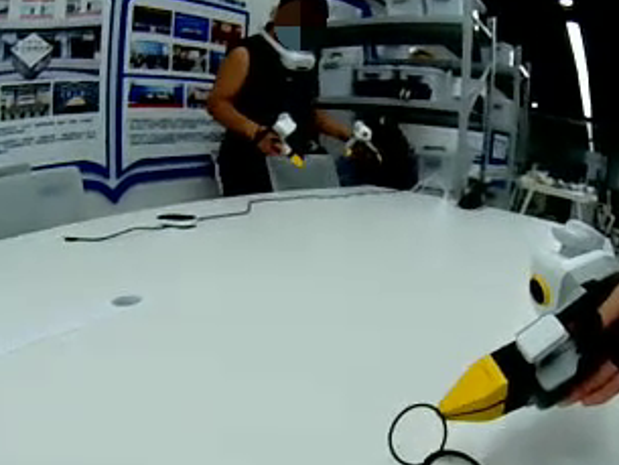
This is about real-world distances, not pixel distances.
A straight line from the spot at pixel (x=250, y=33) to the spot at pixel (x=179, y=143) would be 940 mm long.
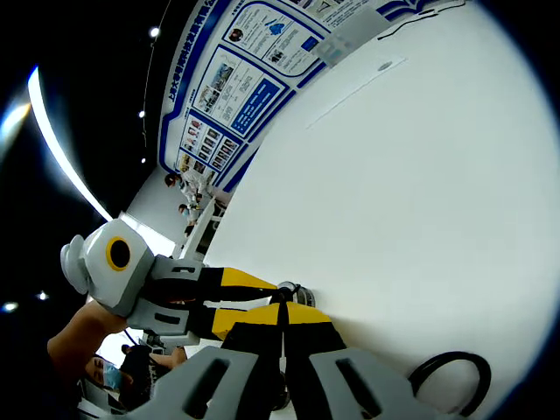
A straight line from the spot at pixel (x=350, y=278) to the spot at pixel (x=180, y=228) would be 4243 mm long.
